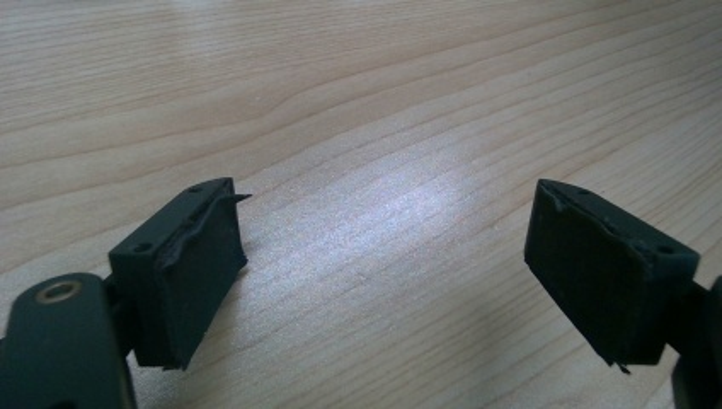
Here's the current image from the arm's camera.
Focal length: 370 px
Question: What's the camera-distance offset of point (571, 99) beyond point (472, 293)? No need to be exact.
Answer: About 5 centimeters

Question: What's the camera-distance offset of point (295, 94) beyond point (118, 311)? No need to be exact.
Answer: About 7 centimeters

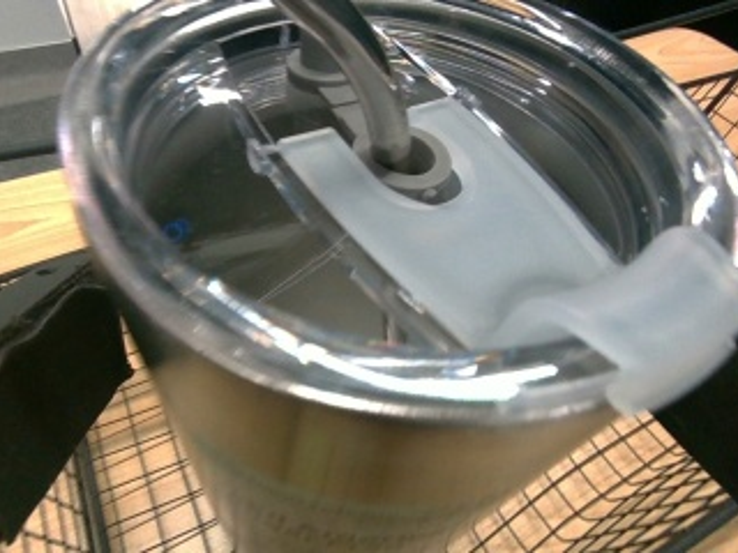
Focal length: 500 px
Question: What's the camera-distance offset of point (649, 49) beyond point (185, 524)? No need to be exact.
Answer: About 26 centimeters

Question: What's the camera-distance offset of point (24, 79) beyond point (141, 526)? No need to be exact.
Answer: About 114 centimeters

